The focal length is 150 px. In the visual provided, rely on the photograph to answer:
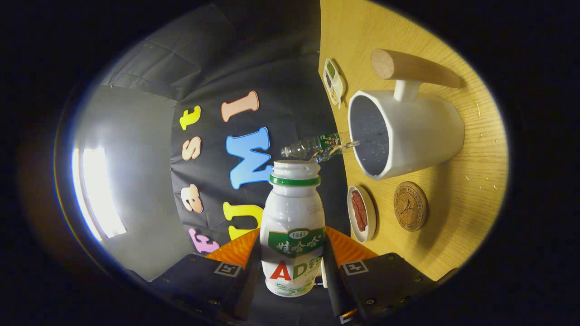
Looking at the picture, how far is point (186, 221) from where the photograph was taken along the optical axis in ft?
2.663

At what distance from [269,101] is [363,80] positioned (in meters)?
0.606

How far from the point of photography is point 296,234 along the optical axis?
0.303 ft

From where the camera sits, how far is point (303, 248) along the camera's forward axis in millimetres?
94

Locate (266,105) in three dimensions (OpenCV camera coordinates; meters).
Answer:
(-0.153, -0.395, 0.726)

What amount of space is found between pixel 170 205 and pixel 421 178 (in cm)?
153.7

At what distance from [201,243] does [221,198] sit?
51.0 centimetres

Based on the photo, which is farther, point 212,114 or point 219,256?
point 212,114

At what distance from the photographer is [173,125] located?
828mm

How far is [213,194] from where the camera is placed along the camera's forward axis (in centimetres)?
77.1

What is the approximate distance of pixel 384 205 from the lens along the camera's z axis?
26.6 cm

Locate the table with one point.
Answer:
[471, 190]

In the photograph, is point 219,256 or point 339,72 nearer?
point 219,256

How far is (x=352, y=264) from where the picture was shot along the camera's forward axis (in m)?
0.063

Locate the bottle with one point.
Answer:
(292, 231)

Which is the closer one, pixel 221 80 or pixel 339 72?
pixel 339 72

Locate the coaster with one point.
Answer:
(411, 206)

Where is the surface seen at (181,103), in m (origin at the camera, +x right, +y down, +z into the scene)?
(-0.904, -0.605, 0.807)

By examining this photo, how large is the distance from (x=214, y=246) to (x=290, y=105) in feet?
3.683

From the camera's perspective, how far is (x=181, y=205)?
2.691 feet

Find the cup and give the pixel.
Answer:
[417, 134]
